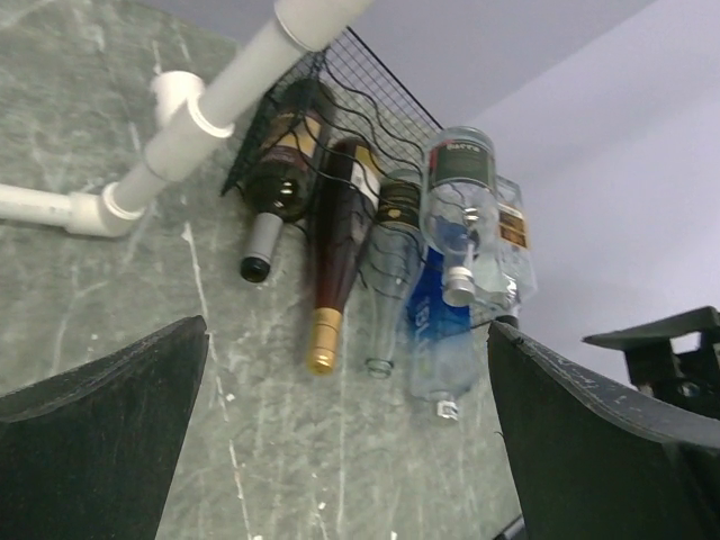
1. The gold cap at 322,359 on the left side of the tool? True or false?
True
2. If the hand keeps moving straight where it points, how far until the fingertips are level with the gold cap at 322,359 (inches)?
About 5.8 inches
